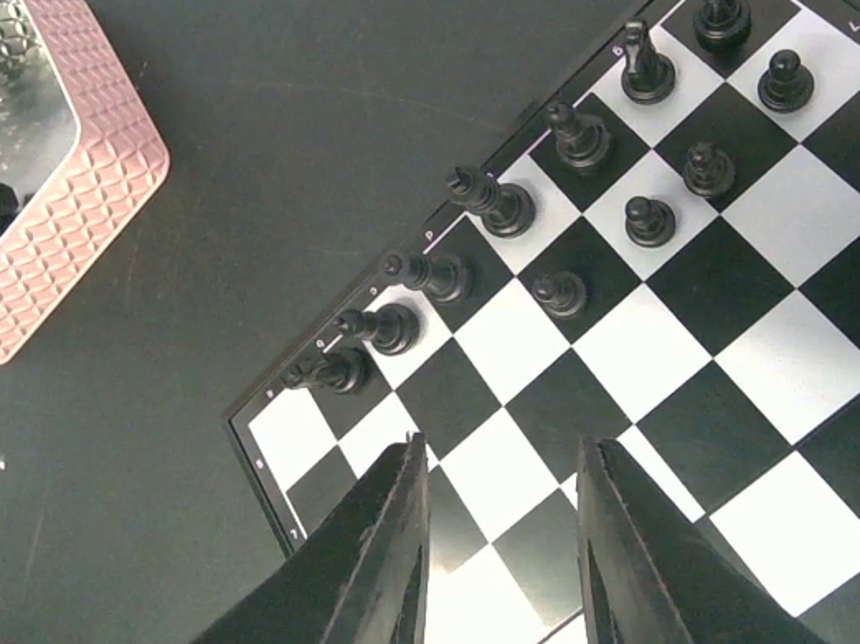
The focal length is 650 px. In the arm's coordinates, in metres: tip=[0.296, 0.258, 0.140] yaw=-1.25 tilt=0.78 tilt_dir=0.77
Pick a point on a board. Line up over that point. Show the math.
Board: pixel (804, 364)
Going straight down, the gripper lands at: (650, 438)
Error right in the image ≈ 0.045 m
Error up in the image ≈ 0.021 m
Image right, in the arm's axes = (cos(yaw), sin(yaw)) = (cos(-1.25), sin(-1.25)) = (0.315, -0.949)
Image up, in the arm's axes = (-sin(yaw), cos(yaw)) = (0.949, 0.315)
Move = error right × image right + error up × image up = 0.045 × (0.315, -0.949) + 0.021 × (0.949, 0.315) = (0.034, -0.036) m
New position = tip + move = (0.296, 0.258) + (0.034, -0.036) = (0.330, 0.222) m
Distance to move = √(0.034² + (-0.036)²) = 0.050 m
Already lined up (within 0.02 m)? 0.050 ≥ 0.02, so no
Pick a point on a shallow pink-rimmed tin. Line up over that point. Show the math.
Shallow pink-rimmed tin: pixel (58, 127)
Going straight down, the gripper lands at: (650, 438)
Error right in the image ≈ -0.350 m
Error up in the image ≈ 0.174 m
Image right, in the arm's axes = (cos(yaw), sin(yaw)) = (cos(-1.25), sin(-1.25)) = (0.315, -0.949)
Image up, in the arm's axes = (-sin(yaw), cos(yaw)) = (0.949, 0.315)
Move = error right × image right + error up × image up = -0.350 × (0.315, -0.949) + 0.174 × (0.949, 0.315) = (0.055, 0.387) m
New position = tip + move = (0.296, 0.258) + (0.055, 0.387) = (0.351, 0.645) m
Distance to move = √(0.055² + 0.387²) = 0.391 m
Already lined up (within 0.02 m)? 0.391 ≥ 0.02, so no
